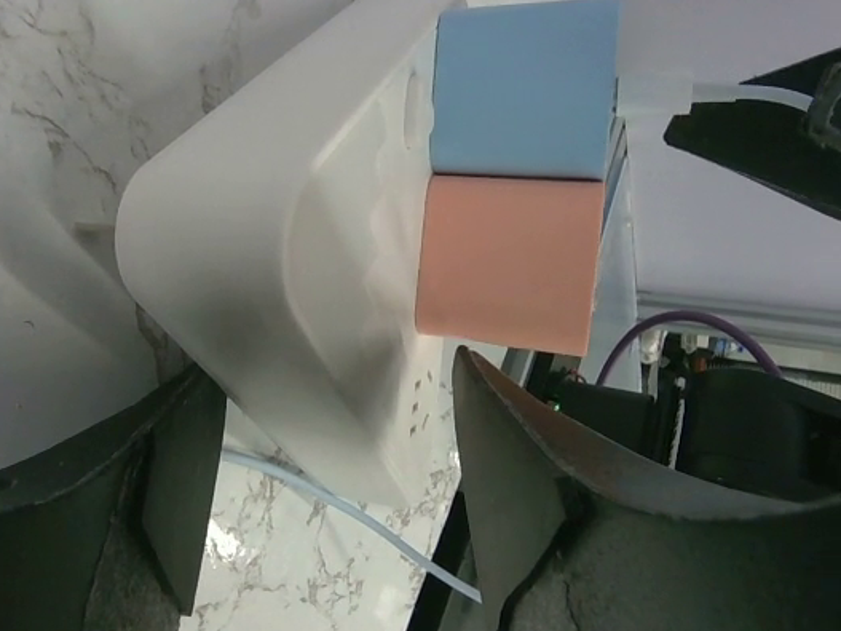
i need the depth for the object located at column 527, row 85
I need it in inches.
approximately 6 inches
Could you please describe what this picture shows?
A gripper's dark jaws are positioned near a white plastic object with a blue block and a salmon-pink block beside it, above a marble-patterned surface.
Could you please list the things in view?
There are dark gripper jaws, a white plastic object, a blue block, a salmon-pink block, some cables and a marble-patterned surface.
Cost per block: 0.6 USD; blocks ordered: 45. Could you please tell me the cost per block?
0.6 USD
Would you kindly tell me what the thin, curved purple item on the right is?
A purple cable.
